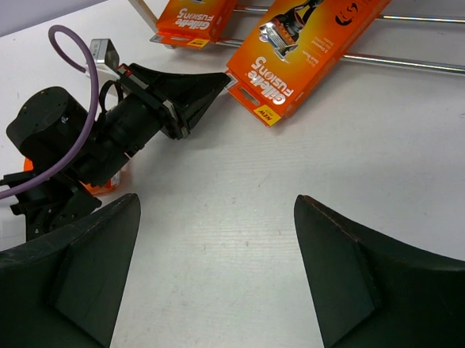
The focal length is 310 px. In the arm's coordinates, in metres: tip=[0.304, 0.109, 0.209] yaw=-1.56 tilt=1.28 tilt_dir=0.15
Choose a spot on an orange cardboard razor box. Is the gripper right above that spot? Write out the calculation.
Orange cardboard razor box: pixel (326, 5)
Spot straight below the gripper: (296, 243)
Offset right in the image: about 0.067 m
Offset up in the image: about 0.252 m
Image right, in the arm's axes = (cos(yaw), sin(yaw)) = (cos(-1.56), sin(-1.56)) = (0.011, -1.000)
Image up, in the arm's axes = (-sin(yaw), cos(yaw)) = (1.000, 0.011)
Move = offset right * image right + offset up * image up = 0.067 * (0.011, -1.000) + 0.252 * (1.000, 0.011) = (0.253, -0.064) m
Target = tip + move = (0.304, 0.109) + (0.253, -0.064) = (0.557, 0.045) m
Distance to move = sqrt(0.253^2 + (-0.064)^2) = 0.261 m
Lined up (within 0.02 m)? 0.261 >= 0.02, so no
